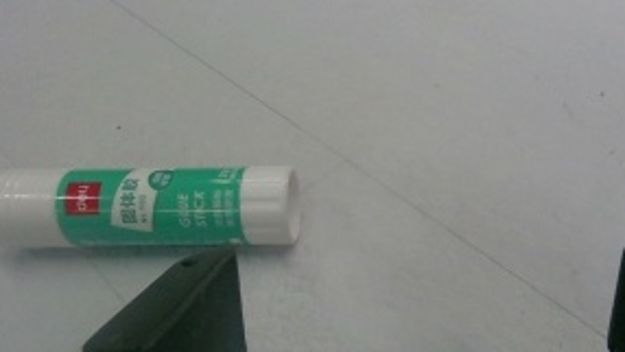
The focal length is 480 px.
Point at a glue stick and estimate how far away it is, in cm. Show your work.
Position in the image: (44, 208)
Edges: (136, 170), (137, 244)
Size in the image = sqrt((137 - 136)^2 + (244 - 170)^2) = 74 px
True size: about 2.3 cm
Distance from the camera = focal length * true size / size in the image = 480 * 2.3 / 74 = 14.9 cm
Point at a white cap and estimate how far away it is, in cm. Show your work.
Position in the image: (16, 193)
Edges: (21, 169), (21, 245)
Size in the image = 245 - 169 = 76 px
True size: about 2.4 cm
Distance from the camera = focal length * true size / size in the image = 480 * 2.4 / 76 = 15.2 cm
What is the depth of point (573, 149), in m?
0.19
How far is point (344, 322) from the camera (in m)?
0.14
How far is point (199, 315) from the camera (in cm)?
7.8
